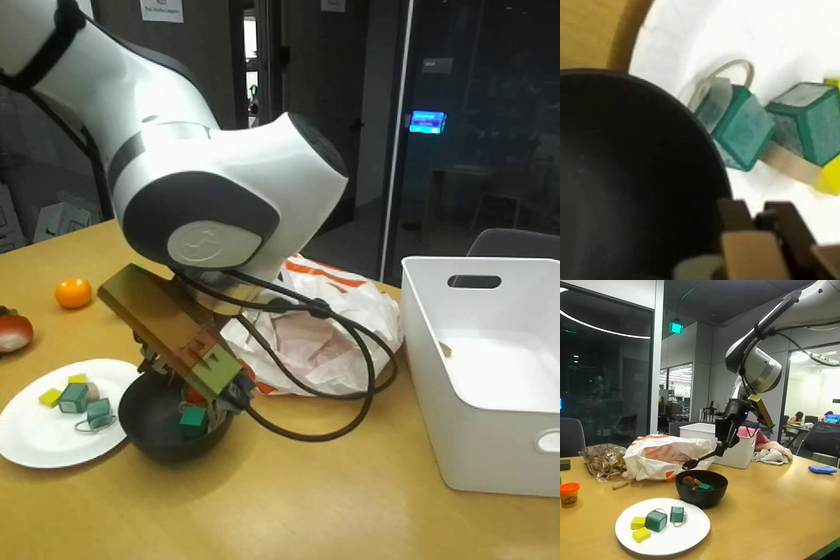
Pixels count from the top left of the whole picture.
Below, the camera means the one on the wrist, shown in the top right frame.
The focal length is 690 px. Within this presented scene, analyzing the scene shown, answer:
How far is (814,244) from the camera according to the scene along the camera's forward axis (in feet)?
0.47

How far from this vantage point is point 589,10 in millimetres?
308

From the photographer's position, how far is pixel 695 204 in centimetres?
30.6

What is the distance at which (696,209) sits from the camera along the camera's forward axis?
12.06 inches

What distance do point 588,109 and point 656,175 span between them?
49 millimetres

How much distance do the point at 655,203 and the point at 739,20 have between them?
113 mm

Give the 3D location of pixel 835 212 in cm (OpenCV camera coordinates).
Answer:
(8.5, 4.6, 44.6)

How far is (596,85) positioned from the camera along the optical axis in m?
0.26

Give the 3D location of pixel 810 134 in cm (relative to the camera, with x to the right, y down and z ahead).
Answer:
(5.9, -0.3, 38.1)

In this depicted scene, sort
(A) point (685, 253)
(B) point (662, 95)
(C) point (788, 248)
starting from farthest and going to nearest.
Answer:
(A) point (685, 253), (B) point (662, 95), (C) point (788, 248)

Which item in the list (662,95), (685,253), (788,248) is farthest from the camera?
(685,253)

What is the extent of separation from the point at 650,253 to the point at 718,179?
5.4cm

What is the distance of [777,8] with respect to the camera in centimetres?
38.4

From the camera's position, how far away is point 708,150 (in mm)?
289

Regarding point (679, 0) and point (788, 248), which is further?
point (679, 0)

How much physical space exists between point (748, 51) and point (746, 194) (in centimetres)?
8.1

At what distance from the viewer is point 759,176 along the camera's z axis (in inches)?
15.73

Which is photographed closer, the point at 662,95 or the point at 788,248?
the point at 788,248

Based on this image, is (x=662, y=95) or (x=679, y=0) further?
(x=679, y=0)

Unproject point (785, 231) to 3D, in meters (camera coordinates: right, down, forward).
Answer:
(0.019, 0.020, 0.154)

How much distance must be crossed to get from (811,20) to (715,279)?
30.1 centimetres

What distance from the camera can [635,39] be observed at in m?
0.33
